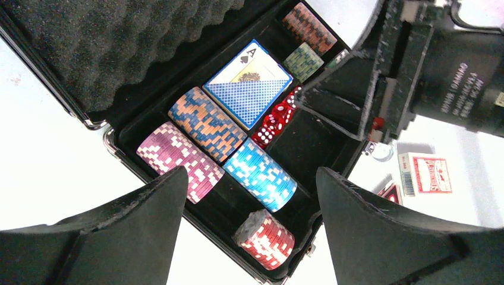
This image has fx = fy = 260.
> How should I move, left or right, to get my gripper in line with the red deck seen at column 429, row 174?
right
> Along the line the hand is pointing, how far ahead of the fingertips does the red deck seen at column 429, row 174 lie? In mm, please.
122 millimetres in the pointing direction.
